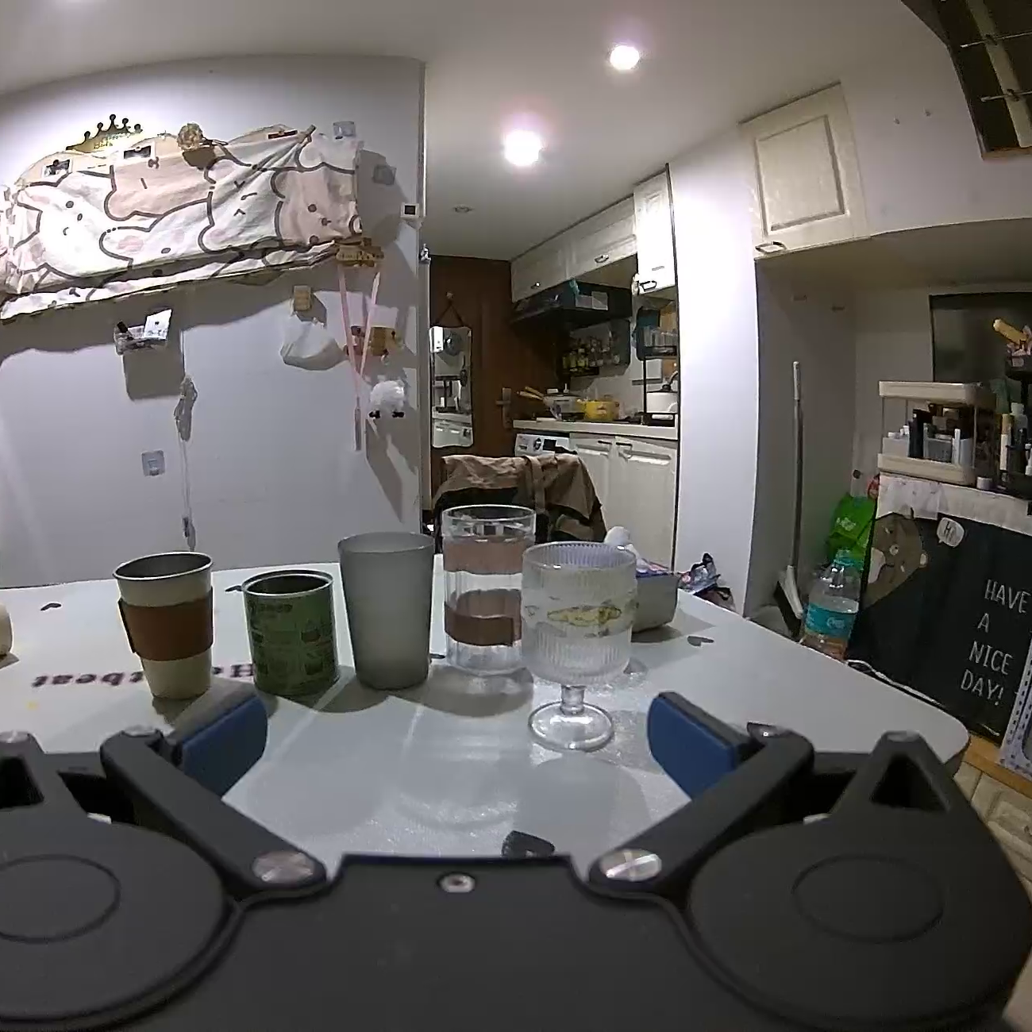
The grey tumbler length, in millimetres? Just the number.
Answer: 125
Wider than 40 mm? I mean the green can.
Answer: yep
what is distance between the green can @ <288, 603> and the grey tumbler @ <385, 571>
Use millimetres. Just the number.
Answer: 76
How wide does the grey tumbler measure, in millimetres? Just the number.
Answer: 64
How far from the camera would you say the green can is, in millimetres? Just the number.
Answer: 422
